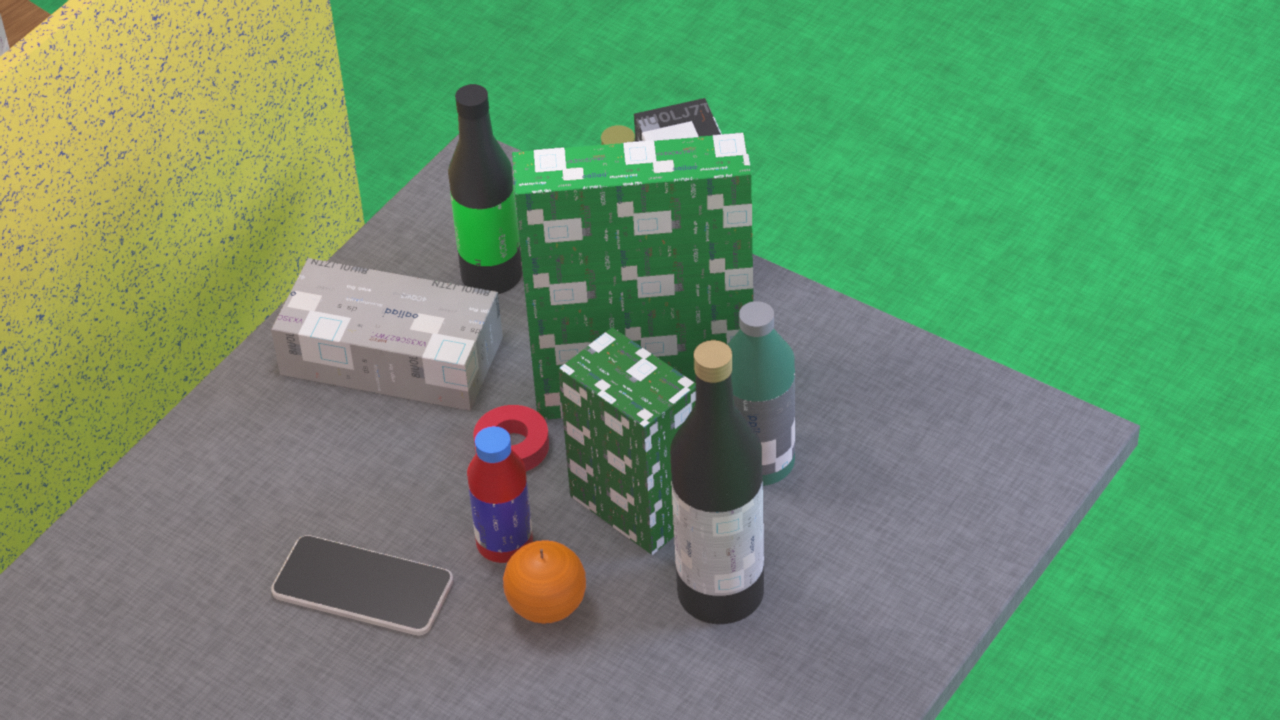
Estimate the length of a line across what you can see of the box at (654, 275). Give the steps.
Real size ≈ 20.1 cm
Endpoints: (524, 286), (752, 267)
Size in pixels = √((752 − 524)² + (286 − 267)²) = 229 px
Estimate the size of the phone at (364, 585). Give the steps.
Real size ≈ 14.9 cm
Endpoints: (283, 565), (441, 604)
Size in pixels = √((441 − 283)² + (604 − 565)²) = 163 px
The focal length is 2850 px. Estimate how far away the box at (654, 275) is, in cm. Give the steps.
Distance = focal length × real size / size in pixels = 2850 × 20.1 / 229 = 250.2 cm
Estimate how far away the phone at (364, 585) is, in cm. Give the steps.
Distance = focal length × real size / size in pixels = 2850 × 14.9 / 163 = 260.5 cm
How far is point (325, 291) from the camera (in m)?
2.68
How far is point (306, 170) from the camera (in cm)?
303.1
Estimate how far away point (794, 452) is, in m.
2.58
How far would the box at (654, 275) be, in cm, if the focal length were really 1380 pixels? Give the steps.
Distance = focal length × real size / size in pixels = 1380 × 20.1 / 229 = 121.1 cm
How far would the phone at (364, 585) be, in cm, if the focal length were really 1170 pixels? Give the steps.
Distance = focal length × real size / size in pixels = 1170 × 14.9 / 163 = 107.0 cm
